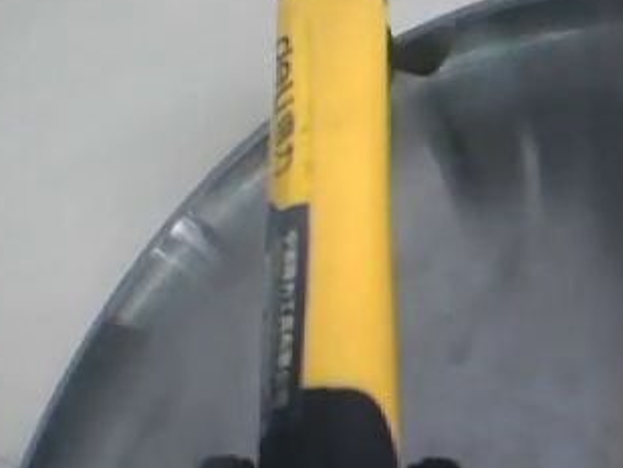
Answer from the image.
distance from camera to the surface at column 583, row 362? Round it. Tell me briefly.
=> Depth: 7 inches.
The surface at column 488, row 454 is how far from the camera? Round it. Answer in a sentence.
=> The depth is 7 inches.
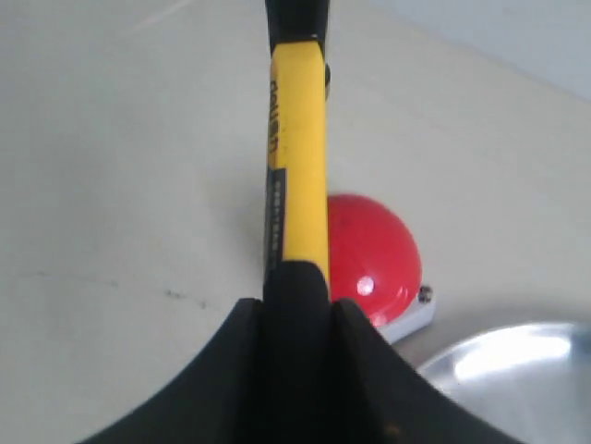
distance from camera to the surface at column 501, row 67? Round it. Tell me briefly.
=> Depth: 17 inches.
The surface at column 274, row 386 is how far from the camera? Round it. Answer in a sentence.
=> The depth is 3 inches.
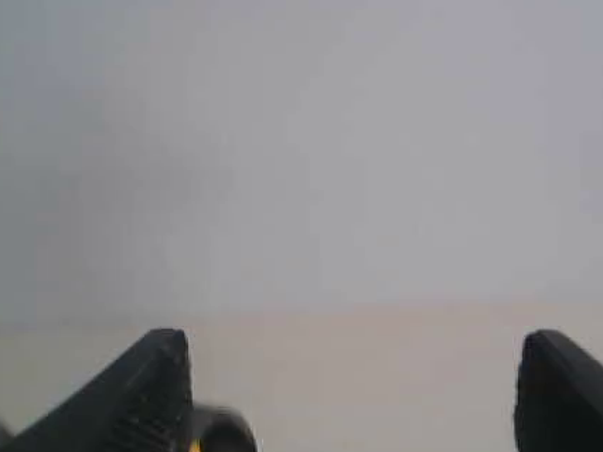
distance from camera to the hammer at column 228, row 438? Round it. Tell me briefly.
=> Depth: 20 inches.
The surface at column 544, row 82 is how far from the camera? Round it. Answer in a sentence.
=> The depth is 25 inches.
